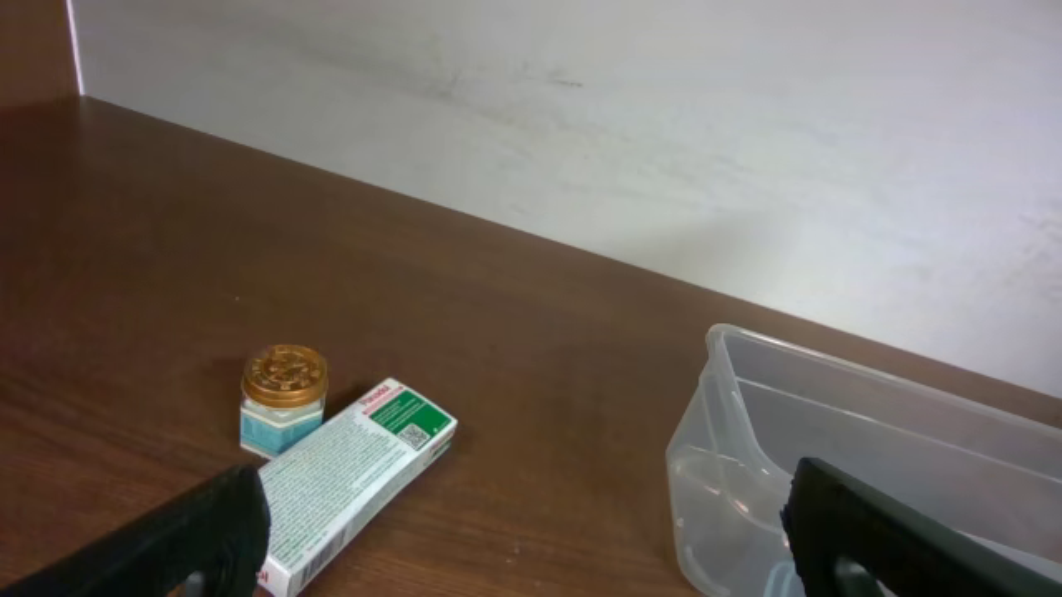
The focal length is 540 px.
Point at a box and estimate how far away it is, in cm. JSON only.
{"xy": [334, 480], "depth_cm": 24.8}
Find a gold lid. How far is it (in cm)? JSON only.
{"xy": [286, 372], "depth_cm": 26.7}
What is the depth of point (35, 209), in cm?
40.9
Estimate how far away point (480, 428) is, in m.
0.344
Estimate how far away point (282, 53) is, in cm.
57.8
